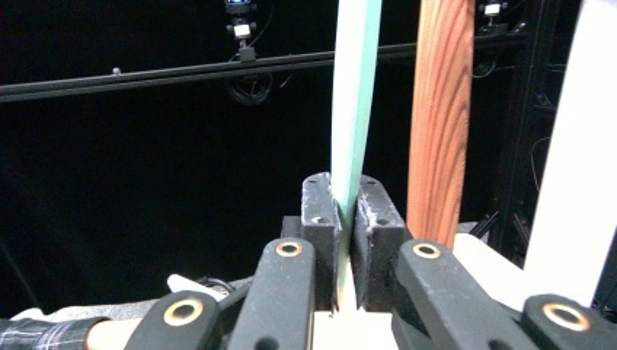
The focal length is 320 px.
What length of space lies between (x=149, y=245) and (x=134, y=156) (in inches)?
13.36

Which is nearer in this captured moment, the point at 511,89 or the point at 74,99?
the point at 74,99

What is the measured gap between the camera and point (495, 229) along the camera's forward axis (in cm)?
138.5

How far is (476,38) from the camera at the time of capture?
1095 mm

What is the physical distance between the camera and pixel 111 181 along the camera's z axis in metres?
1.02

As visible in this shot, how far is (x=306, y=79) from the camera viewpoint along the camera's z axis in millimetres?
1026

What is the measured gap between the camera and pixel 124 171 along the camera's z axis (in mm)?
1012

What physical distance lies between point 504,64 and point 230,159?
108.0cm

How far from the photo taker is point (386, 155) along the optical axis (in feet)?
3.88

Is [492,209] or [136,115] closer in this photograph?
[136,115]

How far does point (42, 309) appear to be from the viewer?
1138 mm

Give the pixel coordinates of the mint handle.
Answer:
(352,110)

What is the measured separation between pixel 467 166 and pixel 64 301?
1.66 m

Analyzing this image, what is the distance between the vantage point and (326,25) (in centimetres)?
97.7

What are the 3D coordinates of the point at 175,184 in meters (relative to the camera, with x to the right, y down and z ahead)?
(-0.447, 0.032, 1.064)

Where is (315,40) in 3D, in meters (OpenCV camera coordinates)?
(0.022, -0.421, 0.988)

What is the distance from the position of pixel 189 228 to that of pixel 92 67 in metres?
0.58

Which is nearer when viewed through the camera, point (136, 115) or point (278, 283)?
point (278, 283)
